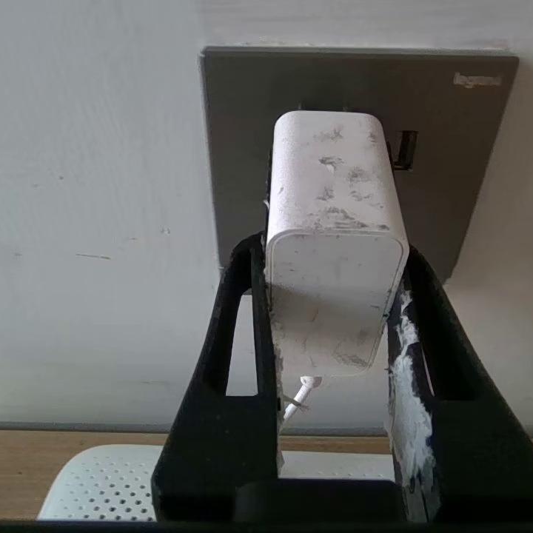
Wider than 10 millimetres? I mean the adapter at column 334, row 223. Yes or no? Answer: Yes.
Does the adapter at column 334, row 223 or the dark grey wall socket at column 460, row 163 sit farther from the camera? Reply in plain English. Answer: Of the adapter at column 334, row 223 and the dark grey wall socket at column 460, row 163, the one sitting further away is the dark grey wall socket.
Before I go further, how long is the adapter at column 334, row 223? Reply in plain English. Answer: In the real world, the longest dimension of the adapter at column 334, row 223 is about 73 millimetres.
